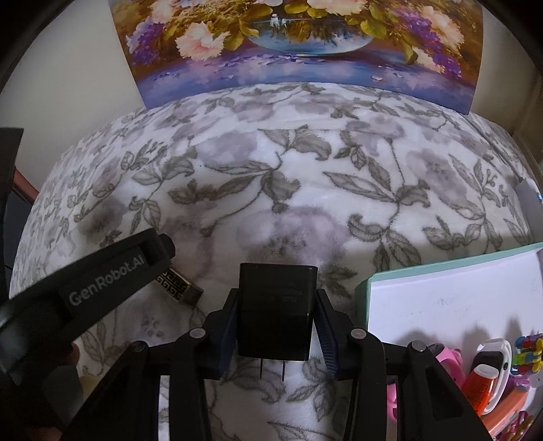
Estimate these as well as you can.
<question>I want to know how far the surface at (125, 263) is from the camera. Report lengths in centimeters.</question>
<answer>6.3 centimeters</answer>
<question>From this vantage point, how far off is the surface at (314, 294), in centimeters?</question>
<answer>10.3 centimeters</answer>
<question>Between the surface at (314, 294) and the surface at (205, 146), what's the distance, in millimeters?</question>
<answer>168 millimeters</answer>
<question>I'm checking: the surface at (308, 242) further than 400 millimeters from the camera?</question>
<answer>no</answer>
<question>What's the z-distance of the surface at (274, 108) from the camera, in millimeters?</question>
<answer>216 millimeters</answer>
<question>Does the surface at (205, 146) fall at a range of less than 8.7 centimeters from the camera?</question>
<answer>no</answer>
